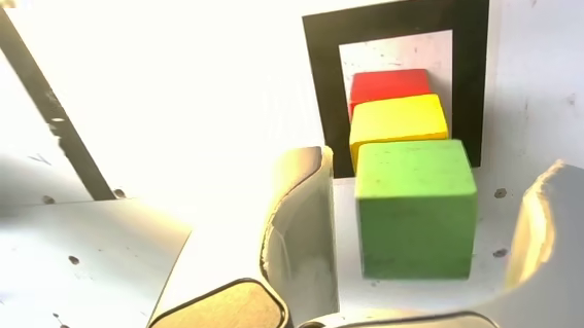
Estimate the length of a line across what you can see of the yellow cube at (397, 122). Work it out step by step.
Real size: about 4.6 cm
Edges: (349, 140), (441, 107)
Size in the image = sqrt((441 - 349)^2 + (140 - 107)^2) = 98 px
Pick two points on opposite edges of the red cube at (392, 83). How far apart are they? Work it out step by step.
Real size: about 4.6 cm
Edges: (350, 97), (427, 72)
Size in the image = sqrt((427 - 350)^2 + (97 - 72)^2) = 81 px
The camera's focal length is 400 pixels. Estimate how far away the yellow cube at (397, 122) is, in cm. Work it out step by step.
Distance from the camera = focal length * real size / size in the image = 400 * 4.6 / 98 = 18.8 cm
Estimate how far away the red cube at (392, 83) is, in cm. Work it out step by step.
Distance from the camera = focal length * real size / size in the image = 400 * 4.6 / 81 = 22.7 cm
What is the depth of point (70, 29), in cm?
23.6
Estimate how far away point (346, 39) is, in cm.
22.3
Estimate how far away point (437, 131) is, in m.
0.17
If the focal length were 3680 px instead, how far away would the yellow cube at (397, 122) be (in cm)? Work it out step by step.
Distance from the camera = focal length * real size / size in the image = 3680 * 4.6 / 98 = 172.7 cm
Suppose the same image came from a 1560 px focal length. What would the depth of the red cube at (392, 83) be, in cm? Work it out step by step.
Distance from the camera = focal length * real size / size in the image = 1560 * 4.6 / 81 = 88.6 cm
